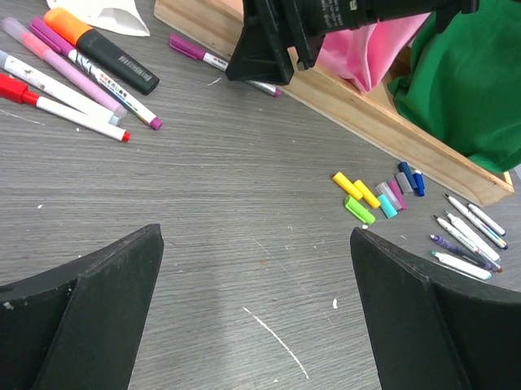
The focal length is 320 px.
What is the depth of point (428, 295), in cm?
8.1
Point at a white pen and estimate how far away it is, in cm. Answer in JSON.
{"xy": [444, 223], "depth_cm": 44.3}
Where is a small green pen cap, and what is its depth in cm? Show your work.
Position in the image: (352, 203)
Opposite edges: (345, 199), (372, 222)
Size in pixels = √((372 − 345)² + (222 − 199)²) = 35 px
Real size ≈ 4.2 cm
Distance = focal length × real size ÷ size in pixels = 320 × 4.2 ÷ 35 = 38.4 cm
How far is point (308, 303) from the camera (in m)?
0.29
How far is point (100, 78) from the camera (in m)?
0.28
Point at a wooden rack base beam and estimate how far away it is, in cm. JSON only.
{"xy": [212, 22], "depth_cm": 35.3}
